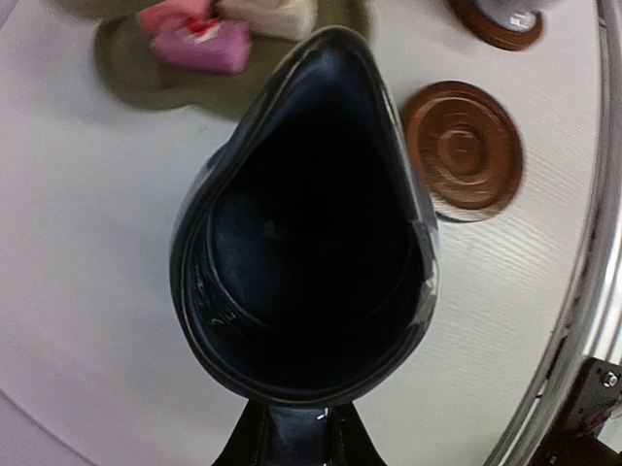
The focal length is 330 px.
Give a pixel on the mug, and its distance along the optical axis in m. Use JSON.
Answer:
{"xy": [301, 243], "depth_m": 0.112}

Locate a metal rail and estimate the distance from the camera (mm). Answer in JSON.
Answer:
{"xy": [583, 291], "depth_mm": 220}

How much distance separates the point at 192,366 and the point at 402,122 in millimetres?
241

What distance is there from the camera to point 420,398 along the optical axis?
0.22 meters

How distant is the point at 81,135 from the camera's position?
0.24m

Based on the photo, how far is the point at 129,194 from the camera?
0.777ft

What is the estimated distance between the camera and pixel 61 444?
0.23 meters

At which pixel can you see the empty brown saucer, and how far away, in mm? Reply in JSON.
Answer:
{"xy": [462, 150], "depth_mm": 224}

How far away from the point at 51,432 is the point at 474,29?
569mm

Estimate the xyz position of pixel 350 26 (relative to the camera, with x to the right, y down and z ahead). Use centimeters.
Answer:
(3.9, -16.0, 22.9)

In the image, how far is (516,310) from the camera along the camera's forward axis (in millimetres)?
222

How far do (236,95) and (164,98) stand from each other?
0.06 metres

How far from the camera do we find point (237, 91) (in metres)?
0.23

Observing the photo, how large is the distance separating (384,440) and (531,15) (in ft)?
1.33

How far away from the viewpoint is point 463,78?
0.23 metres

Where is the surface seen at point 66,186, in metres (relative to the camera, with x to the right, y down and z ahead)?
(-0.207, -0.036, 0.240)

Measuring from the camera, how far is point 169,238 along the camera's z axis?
234 millimetres
